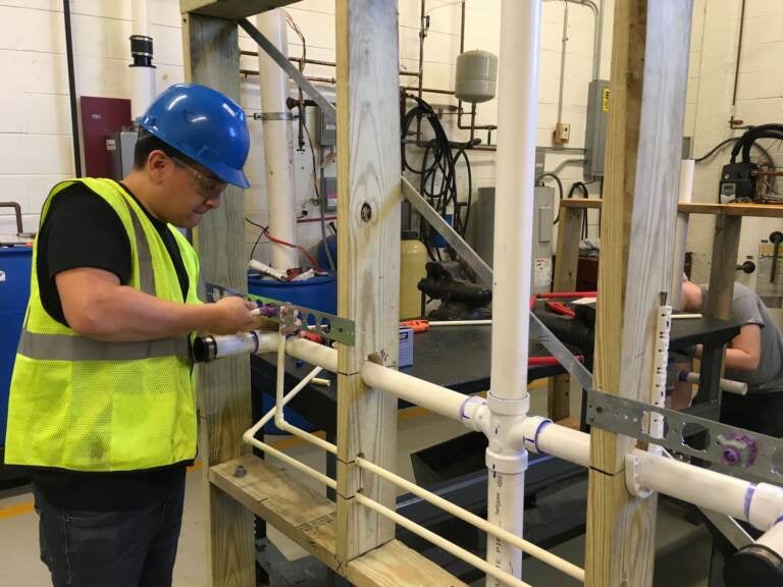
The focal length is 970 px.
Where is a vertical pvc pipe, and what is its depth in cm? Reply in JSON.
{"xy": [278, 142], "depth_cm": 420.3}
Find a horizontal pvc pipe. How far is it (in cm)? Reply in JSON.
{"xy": [476, 520], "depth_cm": 226.3}
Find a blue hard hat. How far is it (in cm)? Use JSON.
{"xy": [202, 128], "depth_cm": 248.1}
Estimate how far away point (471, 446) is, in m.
3.490
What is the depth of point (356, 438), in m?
2.446
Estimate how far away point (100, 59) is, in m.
4.146
